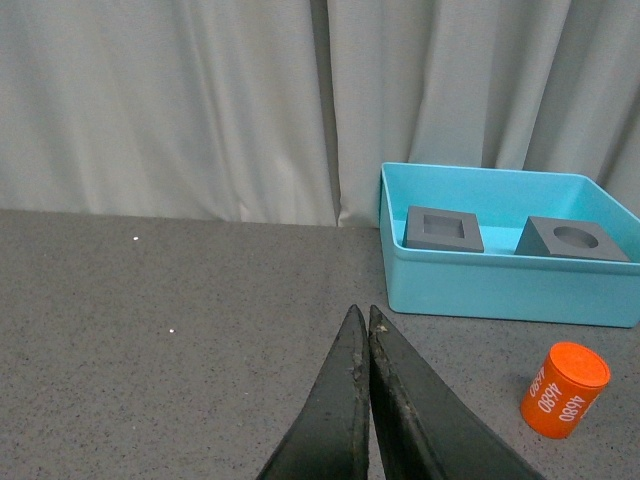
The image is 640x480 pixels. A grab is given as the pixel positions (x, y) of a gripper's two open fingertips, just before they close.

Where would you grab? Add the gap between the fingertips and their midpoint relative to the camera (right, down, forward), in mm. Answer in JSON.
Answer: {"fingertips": [[528, 362], [609, 410]], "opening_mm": 67, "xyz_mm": [218, 123, 350]}

